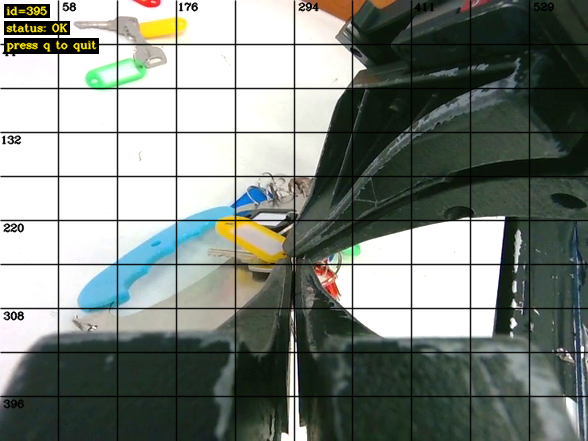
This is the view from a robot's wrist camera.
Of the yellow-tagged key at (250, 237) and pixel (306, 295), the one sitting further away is the yellow-tagged key at (250, 237).
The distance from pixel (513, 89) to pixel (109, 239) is 23.7 cm.
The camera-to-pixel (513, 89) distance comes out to 7.0 cm.
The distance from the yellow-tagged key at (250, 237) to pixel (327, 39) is 30.8 cm.
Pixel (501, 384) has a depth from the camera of 3.1 cm.
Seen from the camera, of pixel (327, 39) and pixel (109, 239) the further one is pixel (327, 39).
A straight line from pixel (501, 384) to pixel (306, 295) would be 7.3 cm long.
